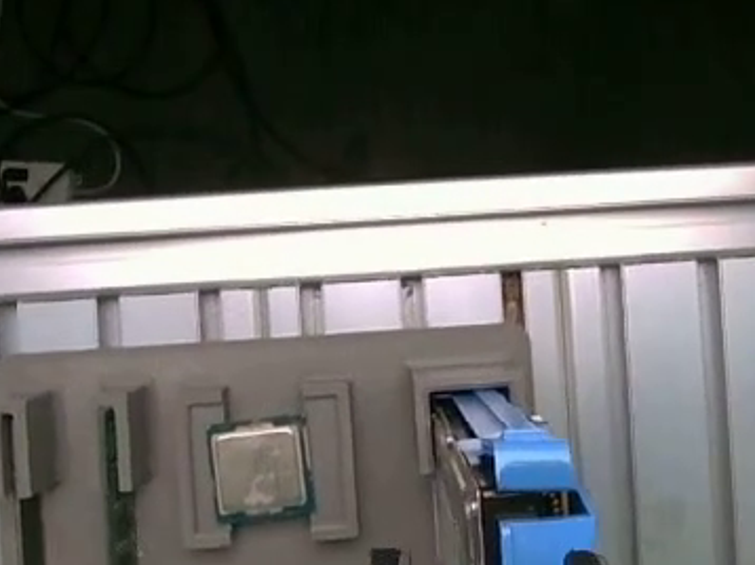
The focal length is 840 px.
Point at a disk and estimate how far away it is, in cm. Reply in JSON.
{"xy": [534, 517], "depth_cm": 17.1}
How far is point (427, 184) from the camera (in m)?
0.331
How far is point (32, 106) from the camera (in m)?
1.143
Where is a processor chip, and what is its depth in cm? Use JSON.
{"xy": [260, 471], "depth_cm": 30.6}
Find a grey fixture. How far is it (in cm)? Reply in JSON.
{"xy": [386, 466], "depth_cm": 31.8}
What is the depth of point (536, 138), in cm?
116.4
